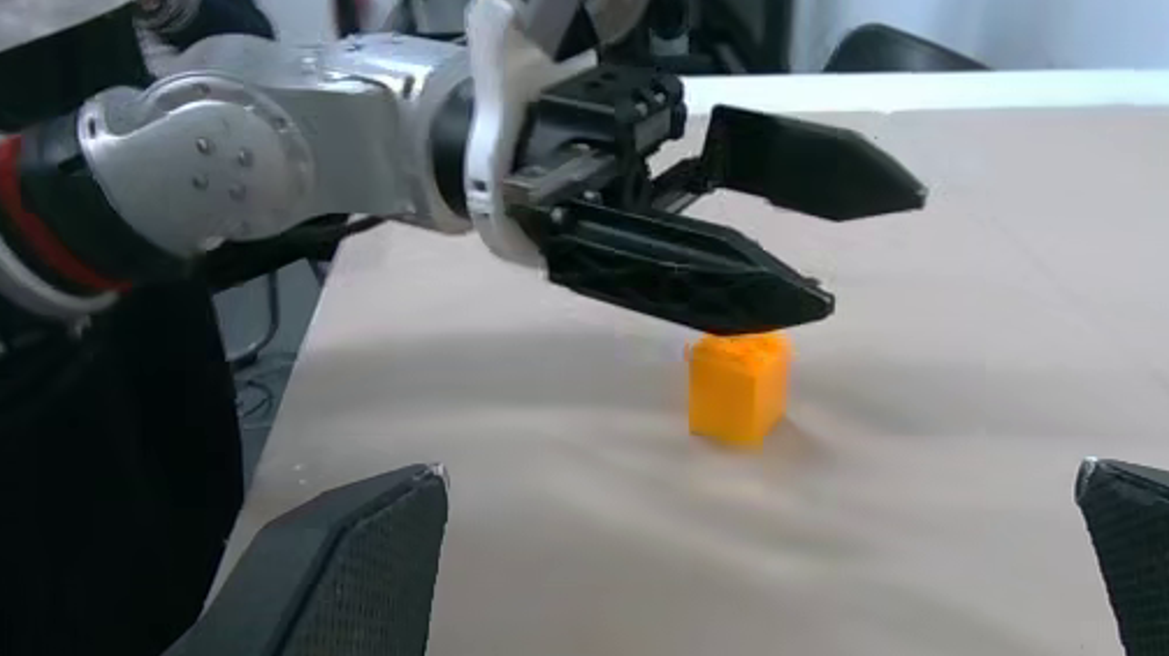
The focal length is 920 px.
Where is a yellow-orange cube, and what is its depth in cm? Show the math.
Pixel: (736, 385)
Endpoints: (686, 393), (786, 389)
Size in pixels = sqrt((786 - 686)^2 + (393 - 389)^2) = 100 px
Real size ≈ 3.9 cm
Distance = focal length * real size / size in pixels = 920 * 3.9 / 100 = 35.9 cm
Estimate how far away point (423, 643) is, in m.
0.092
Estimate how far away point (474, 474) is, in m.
0.342
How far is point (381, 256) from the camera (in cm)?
49.4
